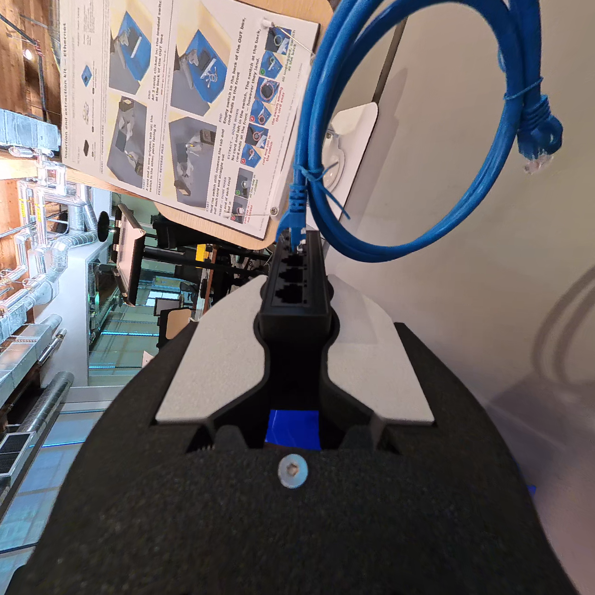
<question>How far is the surface at (532, 394) from where the picture was taken? (Unit: mm) Just the number.</question>
<answer>193</answer>
<question>What's the camera's distance to the instruction sheet @ (180, 106)? (Unit: mm) Just the number.</question>
<answer>376</answer>
<question>Report the depth value at the switch @ (297, 289). (Unit: mm) Just the number.</question>
<answer>95</answer>
<question>distance camera the surface at (482, 294)
(Unit: mm) Just the number.</question>
<answer>233</answer>
<question>Pick the farther one: the surface at (61, 222) or the surface at (508, 436).</question>
<answer>surface at (61, 222)</answer>
<question>Which is nearer to the camera, would you say: the surface at (324, 329) or the surface at (531, 361)?</question>
<answer>surface at (324, 329)</answer>
